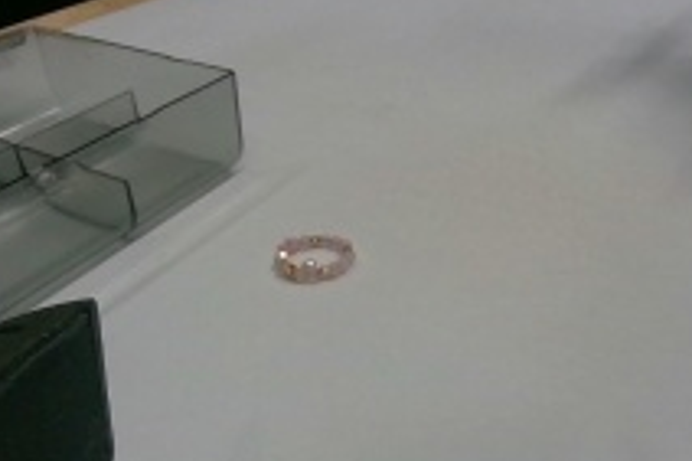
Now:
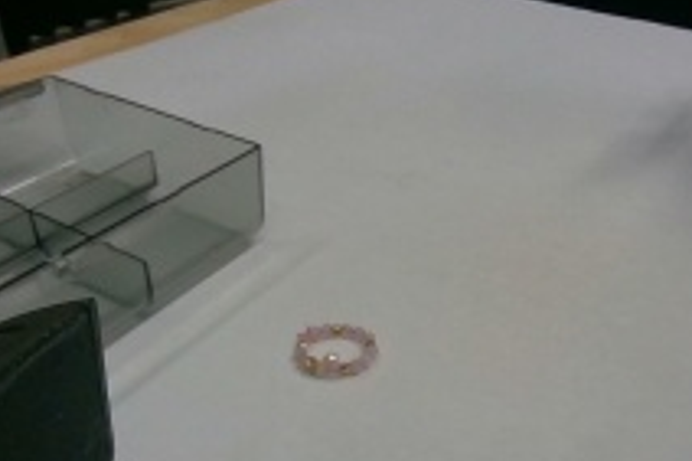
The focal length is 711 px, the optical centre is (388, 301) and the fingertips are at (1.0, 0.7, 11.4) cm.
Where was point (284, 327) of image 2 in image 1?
[264, 241]
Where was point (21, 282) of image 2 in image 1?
[8, 206]
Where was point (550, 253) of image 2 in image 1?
[524, 167]
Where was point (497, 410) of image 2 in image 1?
[472, 302]
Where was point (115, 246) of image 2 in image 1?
[97, 170]
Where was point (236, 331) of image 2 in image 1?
[218, 249]
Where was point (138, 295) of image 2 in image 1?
[122, 220]
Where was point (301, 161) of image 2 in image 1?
[279, 100]
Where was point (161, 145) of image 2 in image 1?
[139, 83]
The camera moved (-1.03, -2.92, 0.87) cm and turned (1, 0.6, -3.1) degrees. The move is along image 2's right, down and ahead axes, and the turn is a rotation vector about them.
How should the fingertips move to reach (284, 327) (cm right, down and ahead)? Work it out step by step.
Match in image 1: (264, 241)
Lens distortion: small
With the camera's turn undone = (264, 241) rotated by (-1, -0.6, 3.1) degrees = (260, 247)
Parallax in y = 247 - 327 = -80 px
Pixels from centre = 247 - 301 = -54 px
Depth = (focal length * move down - pixels from centre * move ahead) / parallax = (711 * (-2.92) - (-54) * 0.87) / (-80) = (-2076.12 - (-46.98)) / (-80) = -2029.14 / (-80) = 25.4 cm
Right of the camera = (x - centre x) * depth / focal length = (284 - 388) * 25.4 / 711 = -3.7 cm
Down from the camera = (y - centre y) * depth / focal length = (327 - 301) * 25.4 / 711 = 0.9 cm
From the fingertips = (right, down, depth) - fingertips = (-3.7, 0.9, 25.4) - (1.0, 0.7, 11.4) = (-4.7, 0.2, 14.0) cm
Is that point where the fingertips would close? no
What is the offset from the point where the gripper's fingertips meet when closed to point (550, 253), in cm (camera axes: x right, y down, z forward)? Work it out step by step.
Match in image 1: (524, 167)
Lens distortion: small
With the camera's turn undone = (524, 167) rotated by (-1, -0.6, 3.1) degrees = (523, 187)
Parallax in y = 187 - 253 = -66 px
Pixels from centre = 187 - 301 = -114 px
Depth = (focal length * move down - pixels from centre * move ahead) / parallax = (711 * (-2.92) - (-114) * 0.87) / (-66) = (-2076.12 - (-99.18)) / (-66) = -1976.94 / (-66) = 30.0 cm
Right of the camera = (x - centre x) * depth / focal length = (550 - 388) * 30.0 / 711 = 6.8 cm
Down from the camera = (y - centre y) * depth / focal length = (253 - 301) * 30.0 / 711 = -2.0 cm
From the fingertips = (right, down, depth) - fingertips = (6.8, -2.0, 30.0) - (1.0, 0.7, 11.4) = (5.8, -2.7, 18.6) cm
Is that point where the fingertips would close? no
